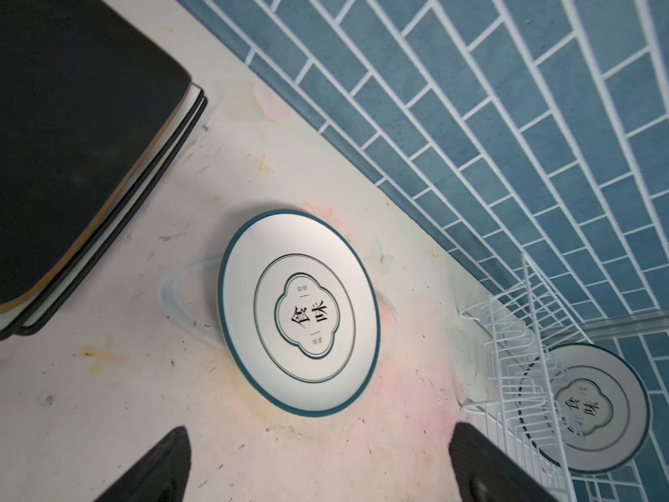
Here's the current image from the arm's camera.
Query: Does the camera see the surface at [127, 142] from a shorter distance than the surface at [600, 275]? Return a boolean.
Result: True
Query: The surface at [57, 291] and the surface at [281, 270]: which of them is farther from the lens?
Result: The surface at [281, 270]
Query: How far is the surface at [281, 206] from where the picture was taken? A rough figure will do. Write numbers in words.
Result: Thirty centimetres
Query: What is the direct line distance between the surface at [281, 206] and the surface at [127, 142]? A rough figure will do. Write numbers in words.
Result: Fifteen centimetres
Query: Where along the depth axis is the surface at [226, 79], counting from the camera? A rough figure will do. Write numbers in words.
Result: Thirty-two centimetres
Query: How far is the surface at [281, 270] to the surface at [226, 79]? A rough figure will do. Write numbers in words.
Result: Twenty-one centimetres
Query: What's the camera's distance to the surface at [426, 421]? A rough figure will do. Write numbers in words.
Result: Thirty-three centimetres
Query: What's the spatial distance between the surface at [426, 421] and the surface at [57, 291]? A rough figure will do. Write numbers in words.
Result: Thirty-seven centimetres
